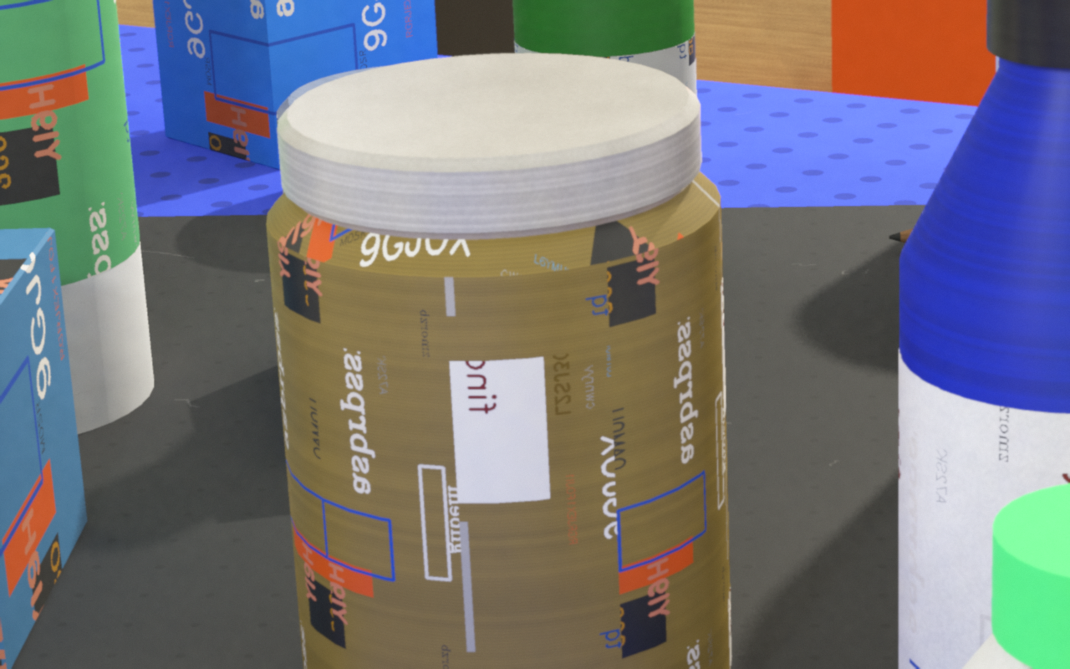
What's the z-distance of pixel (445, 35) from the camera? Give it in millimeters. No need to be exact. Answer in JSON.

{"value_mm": 2335}

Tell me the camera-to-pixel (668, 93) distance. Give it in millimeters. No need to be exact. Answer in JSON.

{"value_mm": 495}

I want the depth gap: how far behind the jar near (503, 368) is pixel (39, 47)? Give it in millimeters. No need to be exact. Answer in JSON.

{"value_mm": 179}

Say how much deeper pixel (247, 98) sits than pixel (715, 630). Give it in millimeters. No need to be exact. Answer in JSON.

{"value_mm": 395}

